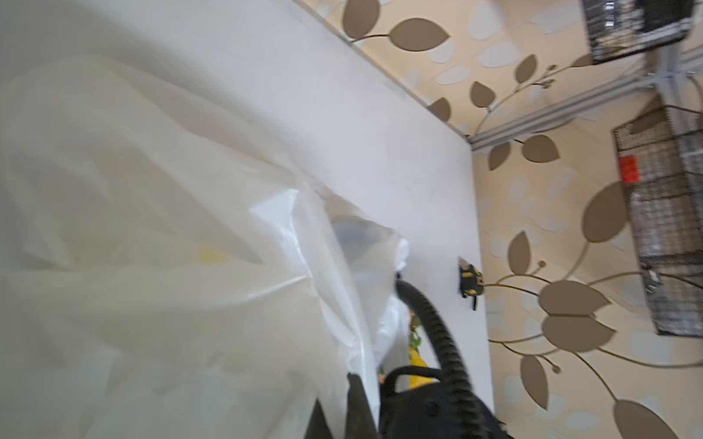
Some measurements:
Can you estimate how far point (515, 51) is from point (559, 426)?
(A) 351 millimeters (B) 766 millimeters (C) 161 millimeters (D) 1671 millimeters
B
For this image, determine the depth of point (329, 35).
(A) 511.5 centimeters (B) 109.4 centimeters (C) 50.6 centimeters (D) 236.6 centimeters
C
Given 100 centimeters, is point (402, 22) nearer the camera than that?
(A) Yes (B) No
A
